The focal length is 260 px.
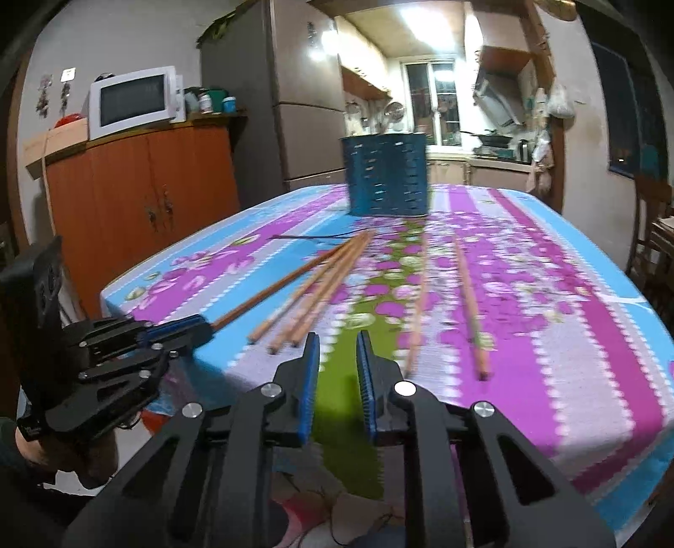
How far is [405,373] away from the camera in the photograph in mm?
135

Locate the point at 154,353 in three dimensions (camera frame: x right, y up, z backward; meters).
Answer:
(-0.117, -0.048, -0.129)

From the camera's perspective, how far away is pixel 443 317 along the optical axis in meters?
0.175

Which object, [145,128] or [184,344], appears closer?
[184,344]

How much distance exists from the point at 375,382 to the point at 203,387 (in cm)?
14.8

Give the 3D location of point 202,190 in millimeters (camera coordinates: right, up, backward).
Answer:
(-561, 366, -921)

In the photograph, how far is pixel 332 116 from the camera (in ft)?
3.920

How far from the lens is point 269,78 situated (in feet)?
2.745

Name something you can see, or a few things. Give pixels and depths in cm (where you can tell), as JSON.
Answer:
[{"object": "orange cabinet", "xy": [139, 190], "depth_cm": 66.6}, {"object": "fridge", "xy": [303, 97], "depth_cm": 97.5}, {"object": "microwave", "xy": [135, 99]}]

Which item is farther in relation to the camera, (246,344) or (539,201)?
(539,201)

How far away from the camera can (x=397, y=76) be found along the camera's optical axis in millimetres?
2749

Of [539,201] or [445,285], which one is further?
[539,201]

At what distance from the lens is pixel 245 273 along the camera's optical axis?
0.281 metres

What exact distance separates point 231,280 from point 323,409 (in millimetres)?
198

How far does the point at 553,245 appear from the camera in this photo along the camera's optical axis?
26.3cm

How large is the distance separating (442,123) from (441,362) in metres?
3.870

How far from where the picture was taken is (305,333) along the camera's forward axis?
178mm

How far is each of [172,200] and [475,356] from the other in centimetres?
103.0
